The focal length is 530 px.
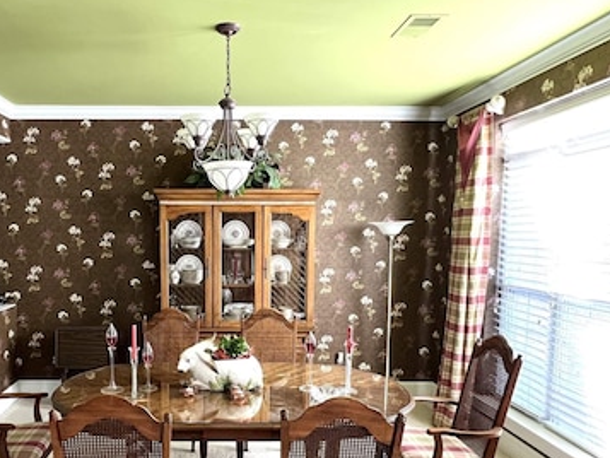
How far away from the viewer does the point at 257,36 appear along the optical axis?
2.91 metres

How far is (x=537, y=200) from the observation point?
148 inches

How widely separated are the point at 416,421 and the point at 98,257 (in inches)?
113

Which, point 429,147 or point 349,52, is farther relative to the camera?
point 429,147

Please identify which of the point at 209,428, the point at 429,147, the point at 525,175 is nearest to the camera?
the point at 209,428

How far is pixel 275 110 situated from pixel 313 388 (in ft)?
8.71

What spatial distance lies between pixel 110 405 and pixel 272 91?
300cm

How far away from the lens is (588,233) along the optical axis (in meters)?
3.30

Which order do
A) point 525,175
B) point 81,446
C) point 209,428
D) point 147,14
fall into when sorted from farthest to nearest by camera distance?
point 525,175 → point 147,14 → point 209,428 → point 81,446

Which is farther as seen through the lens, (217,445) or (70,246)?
(70,246)

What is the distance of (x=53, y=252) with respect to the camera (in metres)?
4.24

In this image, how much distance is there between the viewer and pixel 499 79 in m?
3.95

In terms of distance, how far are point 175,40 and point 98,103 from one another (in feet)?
5.25

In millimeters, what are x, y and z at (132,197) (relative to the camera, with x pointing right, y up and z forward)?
(-1471, 268, 4360)

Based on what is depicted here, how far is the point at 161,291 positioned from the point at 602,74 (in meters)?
3.06

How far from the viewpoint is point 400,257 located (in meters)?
4.75

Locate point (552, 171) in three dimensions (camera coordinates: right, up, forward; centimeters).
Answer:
(147, 33, 363)

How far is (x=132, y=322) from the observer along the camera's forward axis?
436 centimetres

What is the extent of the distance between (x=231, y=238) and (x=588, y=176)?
2.30m

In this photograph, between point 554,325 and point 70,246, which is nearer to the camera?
point 554,325

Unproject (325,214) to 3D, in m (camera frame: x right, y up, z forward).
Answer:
(0.14, 0.11, 4.64)

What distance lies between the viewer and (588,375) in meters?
3.22

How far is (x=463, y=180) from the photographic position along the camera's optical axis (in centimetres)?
416
